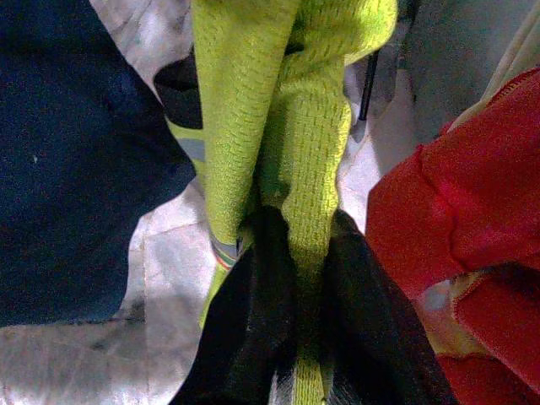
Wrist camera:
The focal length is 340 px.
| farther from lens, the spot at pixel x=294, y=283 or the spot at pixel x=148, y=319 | The spot at pixel x=148, y=319 |
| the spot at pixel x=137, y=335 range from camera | 73 cm |
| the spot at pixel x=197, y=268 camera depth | 76 cm |
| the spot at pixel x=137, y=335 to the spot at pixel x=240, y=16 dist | 80 cm |
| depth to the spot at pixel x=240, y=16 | 6 cm |
